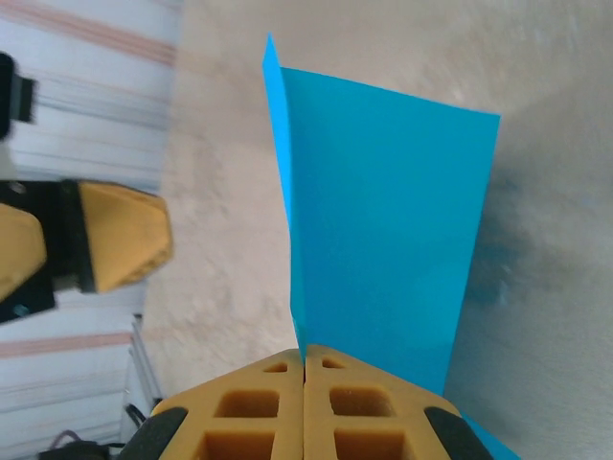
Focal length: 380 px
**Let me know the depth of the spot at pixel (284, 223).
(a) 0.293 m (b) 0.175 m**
a

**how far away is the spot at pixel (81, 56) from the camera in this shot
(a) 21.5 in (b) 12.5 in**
a

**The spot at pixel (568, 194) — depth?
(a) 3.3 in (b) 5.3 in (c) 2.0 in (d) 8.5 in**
b

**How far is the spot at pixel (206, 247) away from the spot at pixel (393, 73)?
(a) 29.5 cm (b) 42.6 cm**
a

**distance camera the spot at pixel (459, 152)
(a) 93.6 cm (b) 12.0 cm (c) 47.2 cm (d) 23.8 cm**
b

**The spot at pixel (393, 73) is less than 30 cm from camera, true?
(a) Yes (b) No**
a

